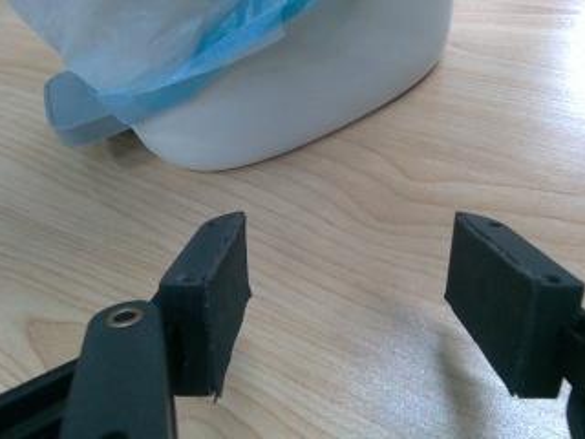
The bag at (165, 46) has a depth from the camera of 12.8 centimeters.
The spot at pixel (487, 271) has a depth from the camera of 8.0 centimeters.
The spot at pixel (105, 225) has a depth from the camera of 18.1 centimeters.
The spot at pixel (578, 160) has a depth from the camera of 14.9 centimeters.
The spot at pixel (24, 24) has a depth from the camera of 38.7 centimeters.
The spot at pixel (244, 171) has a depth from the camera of 18.5 centimeters.
